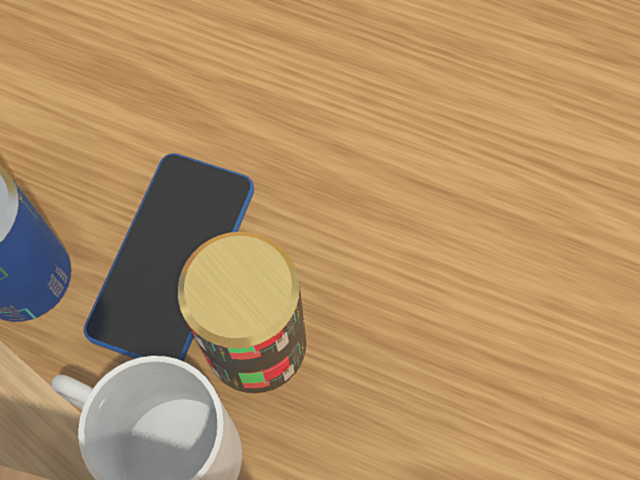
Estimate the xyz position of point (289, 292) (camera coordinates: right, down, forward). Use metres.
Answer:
(-0.016, 0.028, 0.505)

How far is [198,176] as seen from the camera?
0.66 meters

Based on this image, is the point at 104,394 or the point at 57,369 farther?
the point at 57,369

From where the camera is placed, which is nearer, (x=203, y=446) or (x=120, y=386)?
(x=120, y=386)

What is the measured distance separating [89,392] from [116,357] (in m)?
0.10

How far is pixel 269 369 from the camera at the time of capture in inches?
21.87

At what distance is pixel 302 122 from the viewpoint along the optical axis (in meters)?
0.68

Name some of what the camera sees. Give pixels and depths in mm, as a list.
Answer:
- can (245, 310): 502 mm
- mug (153, 423): 597 mm

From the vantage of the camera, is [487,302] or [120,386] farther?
[487,302]

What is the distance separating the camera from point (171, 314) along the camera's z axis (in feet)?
2.04

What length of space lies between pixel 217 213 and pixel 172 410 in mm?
137

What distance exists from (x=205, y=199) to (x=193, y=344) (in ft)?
0.33

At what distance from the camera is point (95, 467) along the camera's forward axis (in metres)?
0.49

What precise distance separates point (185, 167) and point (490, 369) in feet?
0.82

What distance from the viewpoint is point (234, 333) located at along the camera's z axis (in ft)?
1.63

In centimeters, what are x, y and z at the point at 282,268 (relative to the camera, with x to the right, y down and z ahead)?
(-2.0, 1.5, 51.0)

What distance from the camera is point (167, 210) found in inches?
25.52

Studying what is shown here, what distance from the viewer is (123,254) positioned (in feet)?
2.09
